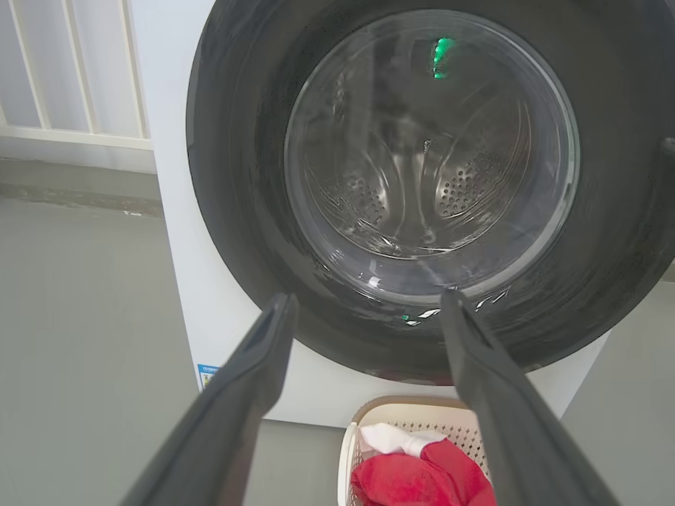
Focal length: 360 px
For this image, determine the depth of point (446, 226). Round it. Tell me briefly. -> Point (446, 226) sits about 45 cm away.
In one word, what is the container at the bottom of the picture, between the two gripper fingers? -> Basket
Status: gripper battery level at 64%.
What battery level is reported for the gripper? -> The reported gripper battery level is 64%.
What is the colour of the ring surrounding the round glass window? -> The ring surrounding the round glass window is black.
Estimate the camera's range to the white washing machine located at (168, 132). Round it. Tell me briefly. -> 39 cm.
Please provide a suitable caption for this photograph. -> A robotic gripper is positioned in front of a front-loading washing machine, with a laundry basket below.
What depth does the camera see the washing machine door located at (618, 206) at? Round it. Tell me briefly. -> The washing machine door located at (618, 206) sits about 33 cm away.
